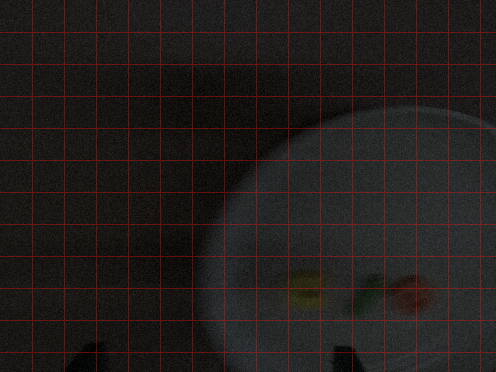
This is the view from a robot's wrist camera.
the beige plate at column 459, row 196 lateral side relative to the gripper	right
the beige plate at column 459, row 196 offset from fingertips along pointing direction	7.4 centimetres
